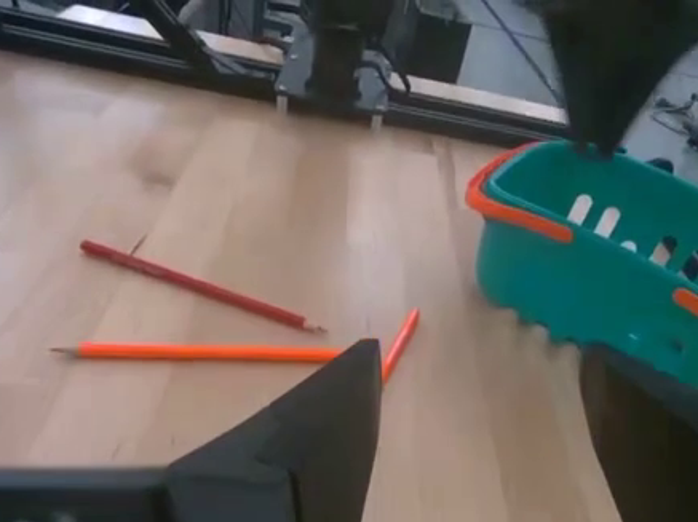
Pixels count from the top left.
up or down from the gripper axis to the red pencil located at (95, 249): down
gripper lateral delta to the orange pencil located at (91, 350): 19.5 centimetres left
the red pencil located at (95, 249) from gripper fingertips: 33.2 centimetres
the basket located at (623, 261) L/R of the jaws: right
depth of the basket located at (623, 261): 30.8 centimetres
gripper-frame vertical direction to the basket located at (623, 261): down
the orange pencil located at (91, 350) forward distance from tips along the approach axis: 16.0 centimetres
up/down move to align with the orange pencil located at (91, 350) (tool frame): 7.9 centimetres down
